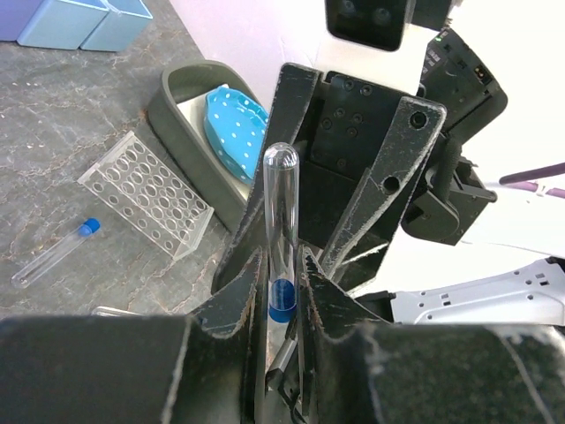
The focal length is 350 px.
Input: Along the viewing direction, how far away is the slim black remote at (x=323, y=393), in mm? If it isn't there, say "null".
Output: null
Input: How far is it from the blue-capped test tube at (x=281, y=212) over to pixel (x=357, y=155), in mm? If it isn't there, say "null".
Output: 80 millimetres
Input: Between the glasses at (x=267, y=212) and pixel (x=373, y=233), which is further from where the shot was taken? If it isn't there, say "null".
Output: null
